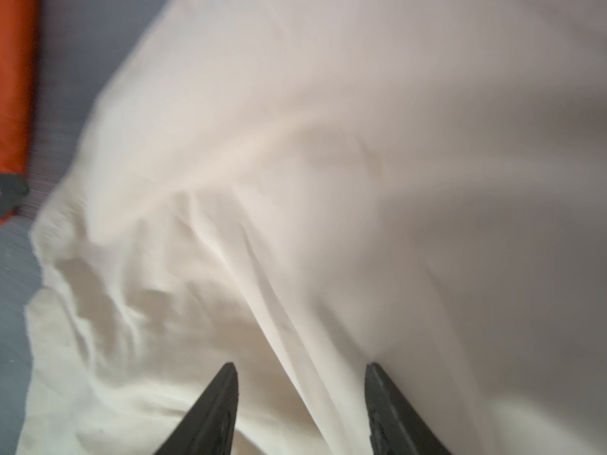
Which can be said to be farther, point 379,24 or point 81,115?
point 81,115

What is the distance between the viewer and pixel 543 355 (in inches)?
4.19

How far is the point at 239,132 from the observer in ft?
0.499

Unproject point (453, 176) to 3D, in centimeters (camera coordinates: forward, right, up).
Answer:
(11.8, 6.9, 2.2)

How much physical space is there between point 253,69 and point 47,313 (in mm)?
297

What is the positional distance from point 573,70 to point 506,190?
0.156 ft

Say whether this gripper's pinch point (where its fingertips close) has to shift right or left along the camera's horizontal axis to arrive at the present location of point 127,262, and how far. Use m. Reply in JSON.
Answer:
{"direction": "left", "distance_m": 0.122}

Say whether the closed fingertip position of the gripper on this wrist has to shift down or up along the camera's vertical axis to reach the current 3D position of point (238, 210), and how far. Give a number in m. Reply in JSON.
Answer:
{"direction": "up", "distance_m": 0.060}

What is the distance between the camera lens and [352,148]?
13.2 cm

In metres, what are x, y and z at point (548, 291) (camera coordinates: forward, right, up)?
(0.106, 0.101, -0.025)

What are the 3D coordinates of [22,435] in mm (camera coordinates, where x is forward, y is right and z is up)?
(286, -320, -222)

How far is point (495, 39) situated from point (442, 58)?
20mm

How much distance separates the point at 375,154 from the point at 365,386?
0.319 ft

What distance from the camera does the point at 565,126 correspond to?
0.102 metres

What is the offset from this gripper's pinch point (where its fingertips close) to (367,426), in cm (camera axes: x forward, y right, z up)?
(3.3, 3.4, -4.3)

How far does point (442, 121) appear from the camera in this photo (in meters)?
0.119

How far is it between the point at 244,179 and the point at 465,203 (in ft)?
0.374

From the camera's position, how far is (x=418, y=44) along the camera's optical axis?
4.81 inches

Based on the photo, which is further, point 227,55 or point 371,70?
point 227,55

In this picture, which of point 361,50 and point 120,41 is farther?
point 120,41

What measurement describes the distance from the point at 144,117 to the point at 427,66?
188 mm

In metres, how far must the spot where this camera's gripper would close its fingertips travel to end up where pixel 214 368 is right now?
0.079

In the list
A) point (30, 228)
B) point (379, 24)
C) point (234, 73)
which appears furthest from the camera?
point (30, 228)

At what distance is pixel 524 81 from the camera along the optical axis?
107 millimetres

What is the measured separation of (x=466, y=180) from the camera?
116mm

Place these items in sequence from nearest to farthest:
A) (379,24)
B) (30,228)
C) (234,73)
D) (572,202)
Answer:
(572,202) → (379,24) → (234,73) → (30,228)

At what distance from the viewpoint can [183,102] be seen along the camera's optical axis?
17.1 centimetres
